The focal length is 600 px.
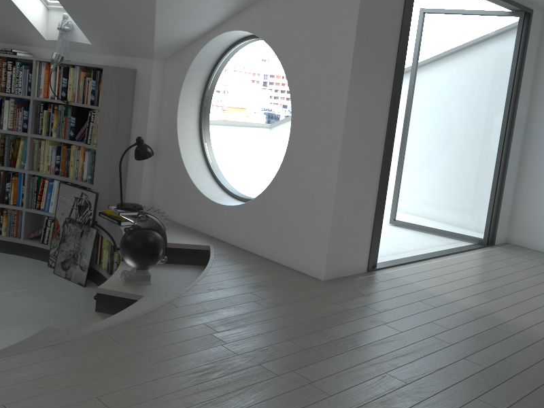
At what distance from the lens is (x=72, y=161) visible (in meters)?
6.02

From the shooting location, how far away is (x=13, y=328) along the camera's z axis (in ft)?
15.2

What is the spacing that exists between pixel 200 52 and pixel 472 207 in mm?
23605

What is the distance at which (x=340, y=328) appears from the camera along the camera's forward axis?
353cm

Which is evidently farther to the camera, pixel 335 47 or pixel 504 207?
pixel 504 207

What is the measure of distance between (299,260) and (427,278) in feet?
3.44

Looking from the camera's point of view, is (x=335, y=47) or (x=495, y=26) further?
(x=495, y=26)

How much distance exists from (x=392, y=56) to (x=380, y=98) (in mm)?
321

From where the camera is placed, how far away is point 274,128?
24.5m

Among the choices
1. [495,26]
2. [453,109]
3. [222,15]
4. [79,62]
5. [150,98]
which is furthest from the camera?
[495,26]

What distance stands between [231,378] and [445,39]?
37900mm

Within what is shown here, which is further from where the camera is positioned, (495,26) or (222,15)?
(495,26)

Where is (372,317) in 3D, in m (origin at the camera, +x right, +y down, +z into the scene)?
(0.62, 0.70, 3.77)

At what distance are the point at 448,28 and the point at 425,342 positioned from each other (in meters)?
37.1

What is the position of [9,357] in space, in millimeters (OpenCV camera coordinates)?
(-1163, 678, 2736)

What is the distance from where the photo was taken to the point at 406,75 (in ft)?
24.3

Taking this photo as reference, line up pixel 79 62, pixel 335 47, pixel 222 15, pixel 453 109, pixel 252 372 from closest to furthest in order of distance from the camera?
pixel 252 372 → pixel 335 47 → pixel 222 15 → pixel 79 62 → pixel 453 109

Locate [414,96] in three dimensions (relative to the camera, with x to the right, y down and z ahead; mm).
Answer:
(6498, -4881, 27170)

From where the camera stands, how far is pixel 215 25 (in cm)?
506

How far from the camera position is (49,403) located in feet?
7.91

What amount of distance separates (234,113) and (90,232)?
93.3ft

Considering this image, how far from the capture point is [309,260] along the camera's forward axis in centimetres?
447

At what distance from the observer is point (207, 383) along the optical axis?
2.71 meters
